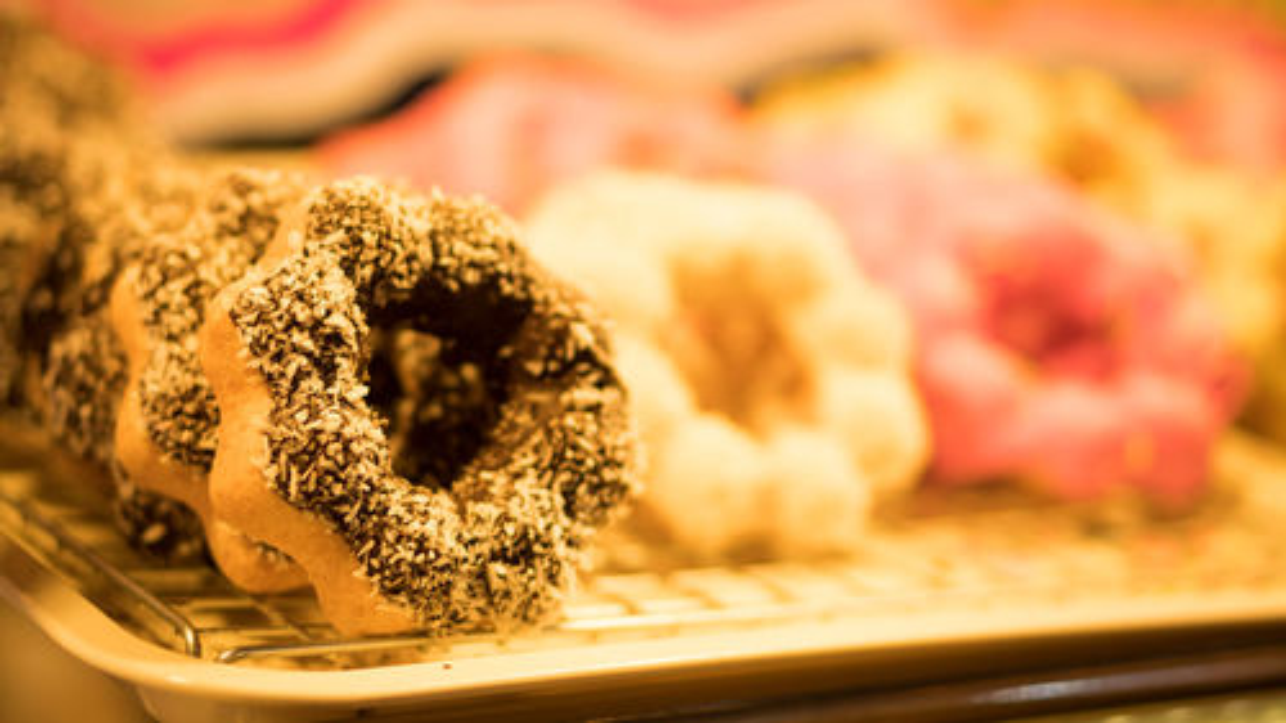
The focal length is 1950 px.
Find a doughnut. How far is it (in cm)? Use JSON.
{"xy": [1032, 325], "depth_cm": 44.8}
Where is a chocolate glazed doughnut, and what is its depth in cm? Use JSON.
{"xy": [340, 438], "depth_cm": 28.7}
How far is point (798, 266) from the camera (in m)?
0.385
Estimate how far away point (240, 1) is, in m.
0.487
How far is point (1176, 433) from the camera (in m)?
0.442
